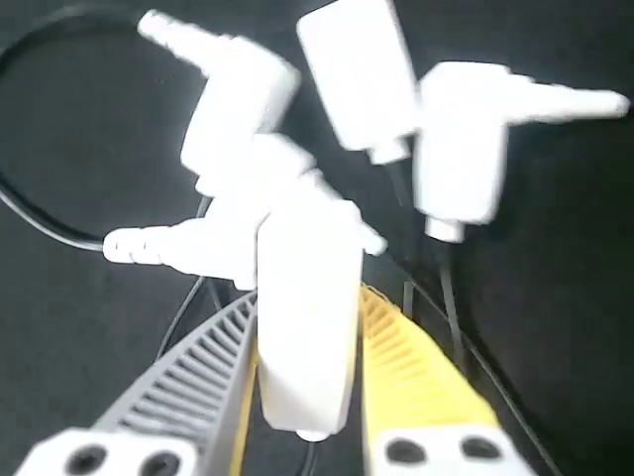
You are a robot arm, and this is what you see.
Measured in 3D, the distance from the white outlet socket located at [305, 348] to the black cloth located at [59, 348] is 17.3 centimeters.
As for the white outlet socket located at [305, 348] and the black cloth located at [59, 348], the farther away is the black cloth.
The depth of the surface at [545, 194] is 16.6 centimeters.
